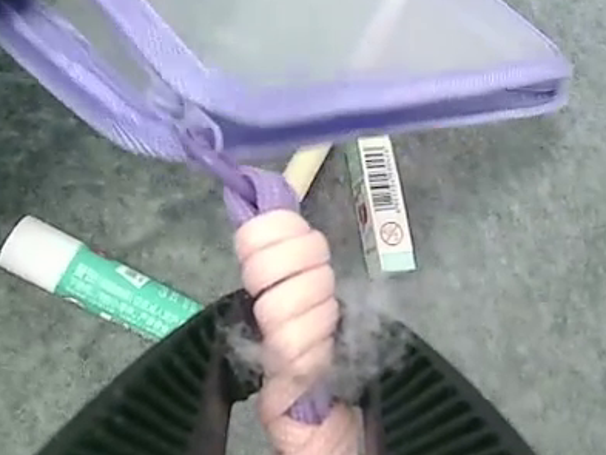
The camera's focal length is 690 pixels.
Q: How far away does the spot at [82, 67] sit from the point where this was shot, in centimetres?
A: 18.5 cm
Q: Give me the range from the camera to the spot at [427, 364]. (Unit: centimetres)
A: 11.3 cm
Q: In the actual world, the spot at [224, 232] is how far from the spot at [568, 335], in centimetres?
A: 16.8 cm
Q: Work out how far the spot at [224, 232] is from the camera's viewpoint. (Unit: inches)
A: 11.2 in
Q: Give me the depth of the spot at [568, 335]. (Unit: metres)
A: 0.321 m
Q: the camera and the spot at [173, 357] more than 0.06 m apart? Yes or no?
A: yes
